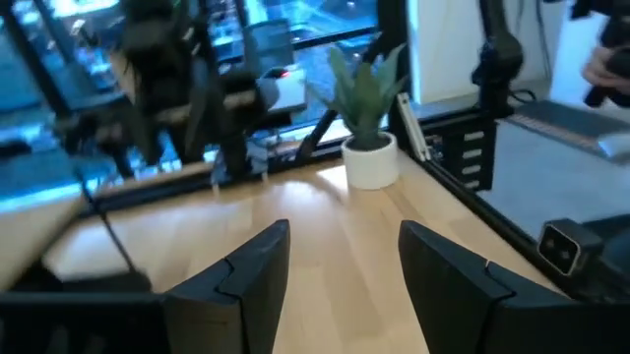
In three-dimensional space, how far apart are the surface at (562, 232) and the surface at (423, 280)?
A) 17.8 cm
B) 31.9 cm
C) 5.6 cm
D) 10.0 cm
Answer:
B) 31.9 cm
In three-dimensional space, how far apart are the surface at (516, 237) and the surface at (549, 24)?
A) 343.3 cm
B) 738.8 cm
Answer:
A) 343.3 cm
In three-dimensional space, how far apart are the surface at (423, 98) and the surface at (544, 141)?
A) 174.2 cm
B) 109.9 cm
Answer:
B) 109.9 cm
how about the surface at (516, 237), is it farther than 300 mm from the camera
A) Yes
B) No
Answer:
A) Yes
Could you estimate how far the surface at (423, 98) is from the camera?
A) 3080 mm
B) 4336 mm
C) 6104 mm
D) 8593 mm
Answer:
A) 3080 mm
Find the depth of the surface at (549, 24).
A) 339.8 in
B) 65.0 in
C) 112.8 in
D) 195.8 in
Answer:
C) 112.8 in
